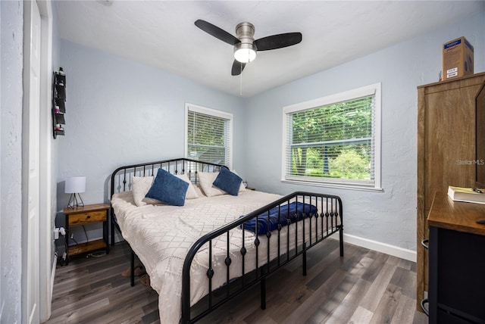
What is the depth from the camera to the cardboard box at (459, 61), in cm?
156.6
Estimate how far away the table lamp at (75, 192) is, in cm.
233.4
